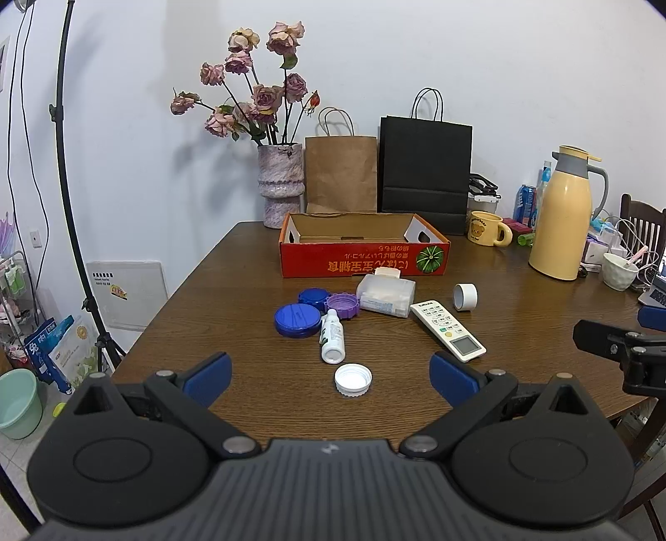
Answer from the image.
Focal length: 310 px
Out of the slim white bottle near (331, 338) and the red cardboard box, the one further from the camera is the red cardboard box.
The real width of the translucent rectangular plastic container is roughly 85 millimeters.
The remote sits 436 millimeters from the camera.
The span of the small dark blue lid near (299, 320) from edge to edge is 64 millimeters.
